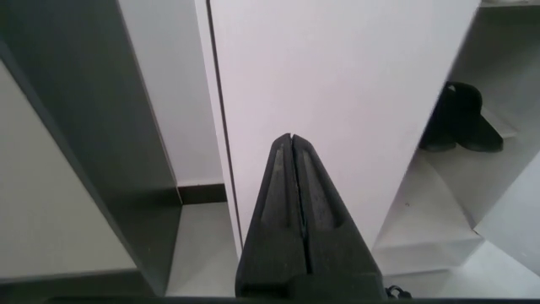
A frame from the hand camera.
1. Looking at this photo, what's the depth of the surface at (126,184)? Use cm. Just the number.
49.0
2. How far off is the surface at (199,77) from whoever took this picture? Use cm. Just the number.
59.5
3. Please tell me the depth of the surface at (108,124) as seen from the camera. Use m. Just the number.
0.440
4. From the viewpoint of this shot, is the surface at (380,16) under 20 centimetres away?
no
